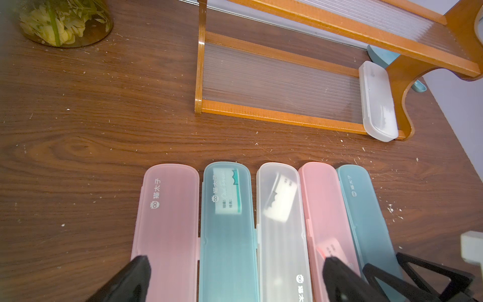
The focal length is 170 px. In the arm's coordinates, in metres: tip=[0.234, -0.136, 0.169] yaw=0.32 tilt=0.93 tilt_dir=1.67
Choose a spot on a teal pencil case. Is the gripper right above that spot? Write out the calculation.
Teal pencil case: at (229, 278)
Going straight down, the gripper lands at: (211, 253)
Gap right in the image: about 0.024 m
Gap up in the image: about -0.027 m
Image right, in the arm's axes = (cos(yaw), sin(yaw)) = (cos(0.32), sin(0.32)) = (0.949, 0.315)
Image up, in the arm's axes = (-sin(yaw), cos(yaw)) = (-0.315, 0.949)
Move = gap right * image right + gap up * image up = 0.024 * (0.949, 0.315) + (-0.027) * (-0.315, 0.949) = (0.031, -0.018) m
Goal = tip + move = (0.234, -0.136) + (0.031, -0.018) = (0.265, -0.154) m
Distance to move = sqrt(0.031^2 + (-0.018)^2) = 0.036 m
Lined up (within 0.02 m)? 0.036 >= 0.02, so no
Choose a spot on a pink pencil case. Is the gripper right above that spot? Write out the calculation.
Pink pencil case: at (166, 239)
Going straight down, the gripper lands at: (211, 253)
Gap right in the image: about -0.055 m
Gap up in the image: about 0.014 m
Image right, in the arm's axes = (cos(yaw), sin(yaw)) = (cos(0.32), sin(0.32)) = (0.949, 0.315)
Image up, in the arm's axes = (-sin(yaw), cos(yaw)) = (-0.315, 0.949)
Move = gap right * image right + gap up * image up = -0.055 * (0.949, 0.315) + 0.014 * (-0.315, 0.949) = (-0.057, -0.004) m
Goal = tip + move = (0.234, -0.136) + (-0.057, -0.004) = (0.177, -0.140) m
Distance to move = sqrt((-0.057)^2 + (-0.004)^2) = 0.057 m
Lined up (within 0.02 m)? 0.057 >= 0.02, so no
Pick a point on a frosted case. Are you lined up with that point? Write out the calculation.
Frosted case: at (284, 269)
Going straight down, the gripper lands at: (211, 253)
Gap right in the image: about 0.101 m
Gap up in the image: about -0.020 m
Image right, in the arm's axes = (cos(yaw), sin(yaw)) = (cos(0.32), sin(0.32)) = (0.949, 0.315)
Image up, in the arm's axes = (-sin(yaw), cos(yaw)) = (-0.315, 0.949)
Move = gap right * image right + gap up * image up = 0.101 * (0.949, 0.315) + (-0.020) * (-0.315, 0.949) = (0.102, 0.013) m
Goal = tip + move = (0.234, -0.136) + (0.102, 0.013) = (0.336, -0.123) m
Distance to move = sqrt(0.102^2 + 0.013^2) = 0.103 m
Lined up (within 0.02 m)? 0.103 >= 0.02, so no
